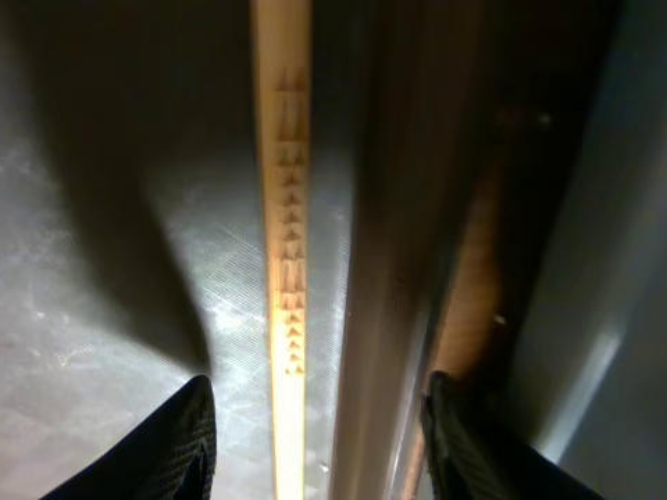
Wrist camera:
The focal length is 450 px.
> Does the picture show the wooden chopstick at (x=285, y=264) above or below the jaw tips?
above
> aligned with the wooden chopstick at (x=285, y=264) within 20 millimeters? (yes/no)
no
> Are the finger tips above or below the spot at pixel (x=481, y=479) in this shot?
above
